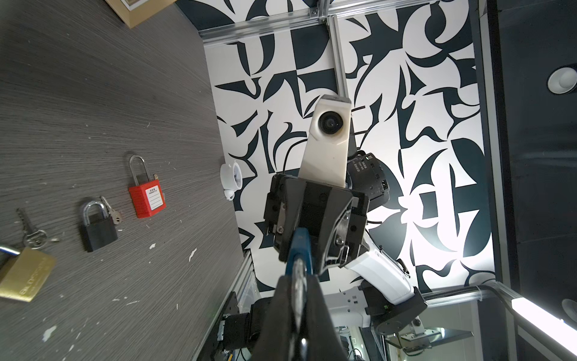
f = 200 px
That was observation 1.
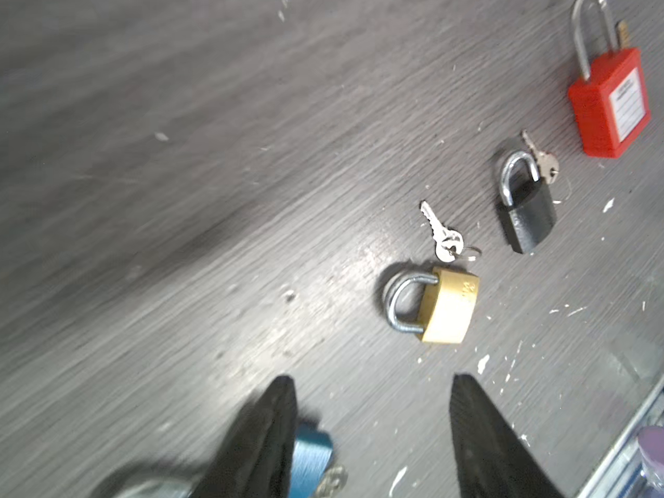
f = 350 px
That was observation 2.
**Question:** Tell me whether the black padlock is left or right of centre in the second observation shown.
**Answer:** right

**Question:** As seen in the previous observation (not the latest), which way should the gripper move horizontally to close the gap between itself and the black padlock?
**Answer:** left

